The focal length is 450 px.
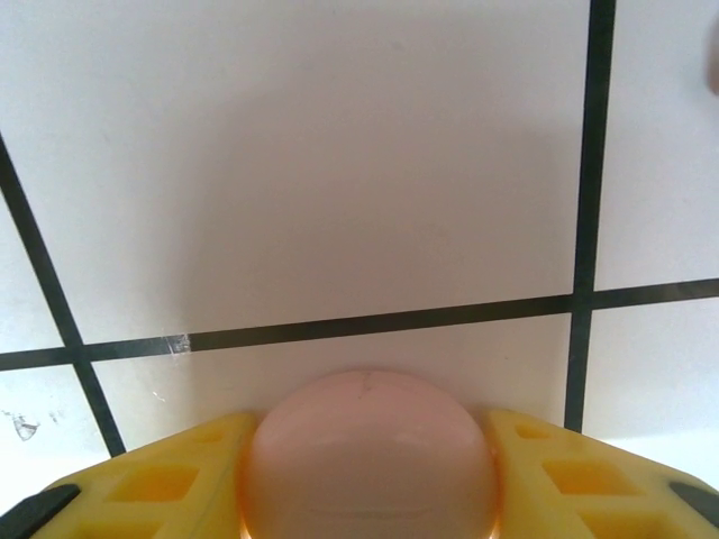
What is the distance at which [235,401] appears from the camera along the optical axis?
0.092 metres

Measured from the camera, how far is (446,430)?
3.09 inches

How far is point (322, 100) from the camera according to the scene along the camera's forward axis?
71 mm

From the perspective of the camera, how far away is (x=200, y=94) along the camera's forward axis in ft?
0.231

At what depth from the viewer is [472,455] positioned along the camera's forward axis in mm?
79

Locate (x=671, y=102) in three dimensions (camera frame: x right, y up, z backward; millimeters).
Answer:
(50, 28, -71)

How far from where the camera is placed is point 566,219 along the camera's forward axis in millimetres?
78

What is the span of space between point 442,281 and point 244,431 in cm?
4.6

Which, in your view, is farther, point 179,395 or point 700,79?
point 179,395

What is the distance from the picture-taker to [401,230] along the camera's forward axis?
0.259ft

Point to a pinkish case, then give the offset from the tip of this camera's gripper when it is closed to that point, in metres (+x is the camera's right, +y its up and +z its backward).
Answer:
[369,432], offset (0.000, 0.007, 0.016)

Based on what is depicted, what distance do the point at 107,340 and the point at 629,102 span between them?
10.3cm

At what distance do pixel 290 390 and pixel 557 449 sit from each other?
0.051 m

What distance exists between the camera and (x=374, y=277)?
8.2cm

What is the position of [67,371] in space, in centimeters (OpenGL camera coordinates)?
(-5.9, -2.0, -9.0)

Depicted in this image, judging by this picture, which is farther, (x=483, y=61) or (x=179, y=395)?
(x=179, y=395)

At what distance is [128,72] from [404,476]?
8.0 cm
